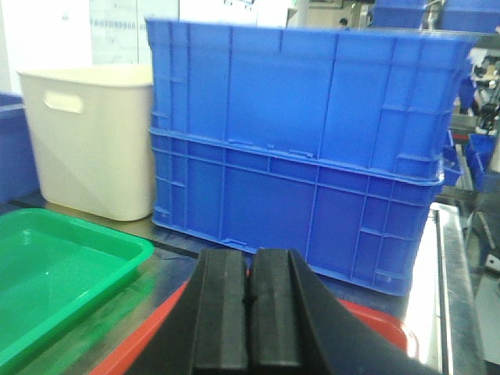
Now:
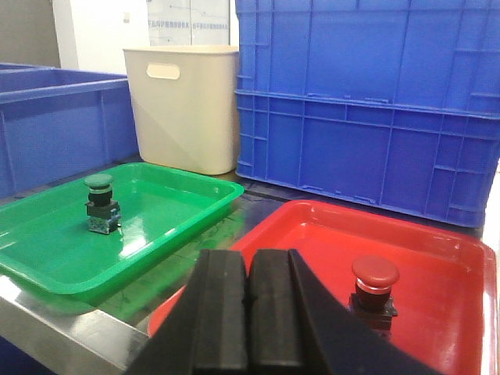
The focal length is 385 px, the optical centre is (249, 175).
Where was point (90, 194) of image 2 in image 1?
out of view
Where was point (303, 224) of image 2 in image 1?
hidden
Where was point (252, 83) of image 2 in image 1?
[168, 122]
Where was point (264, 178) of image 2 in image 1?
[183, 228]
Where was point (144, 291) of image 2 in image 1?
out of view
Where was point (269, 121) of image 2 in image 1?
[188, 166]
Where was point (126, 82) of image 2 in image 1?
[22, 110]
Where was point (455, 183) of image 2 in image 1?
[382, 248]
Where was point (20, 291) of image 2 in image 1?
out of view
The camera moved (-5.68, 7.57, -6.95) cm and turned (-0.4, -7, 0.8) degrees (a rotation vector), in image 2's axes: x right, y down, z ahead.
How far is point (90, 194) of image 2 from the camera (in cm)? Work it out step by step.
Match in image 1: out of view, so can't triangulate
Depth ≈ 51.1 cm
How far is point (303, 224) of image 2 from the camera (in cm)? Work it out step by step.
Match in image 1: hidden, so can't triangulate
Depth ≈ 54.9 cm
